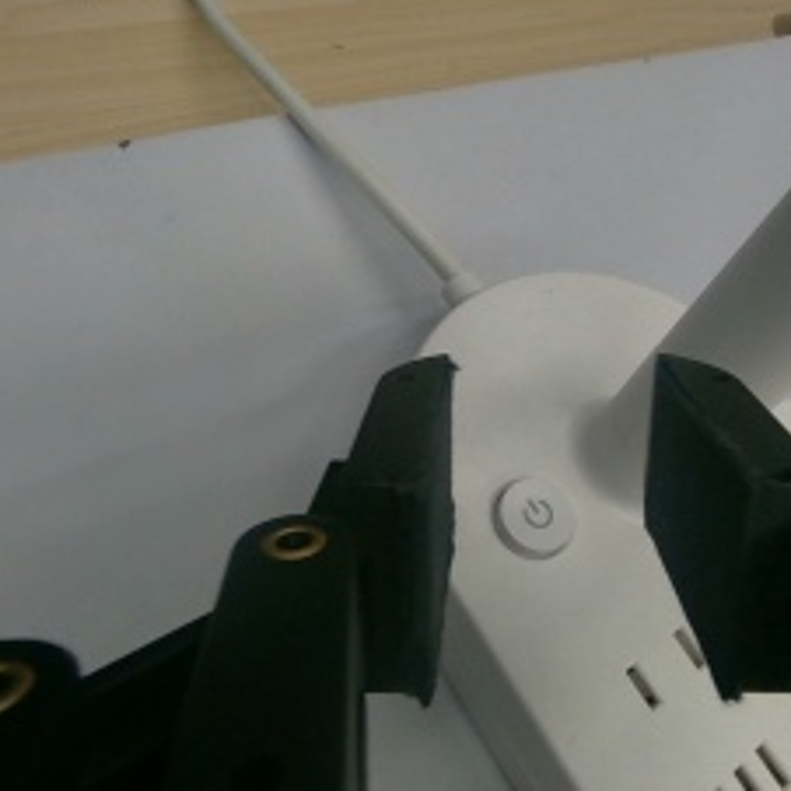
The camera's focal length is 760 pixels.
To grasp the round power button at <530, 512>, the gripper must open about 1.6 centimetres.
